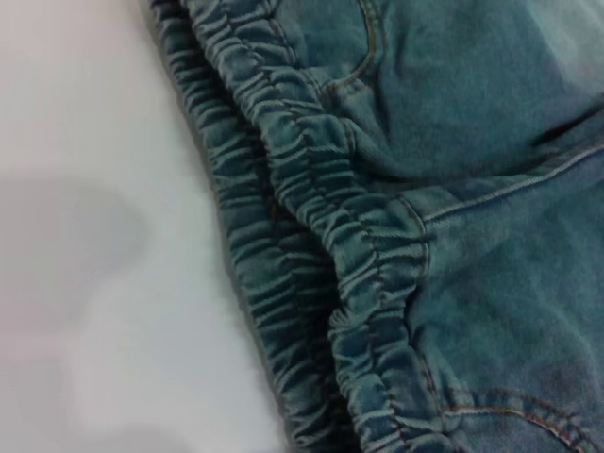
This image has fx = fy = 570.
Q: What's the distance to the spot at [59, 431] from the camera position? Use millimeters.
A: 172 millimeters
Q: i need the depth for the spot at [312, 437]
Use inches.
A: 8.0 inches
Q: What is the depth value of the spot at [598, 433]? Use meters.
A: 0.262 meters
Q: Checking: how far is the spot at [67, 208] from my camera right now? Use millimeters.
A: 196 millimeters
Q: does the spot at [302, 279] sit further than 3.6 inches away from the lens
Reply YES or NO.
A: YES
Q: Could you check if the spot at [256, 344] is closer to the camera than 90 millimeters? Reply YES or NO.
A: NO
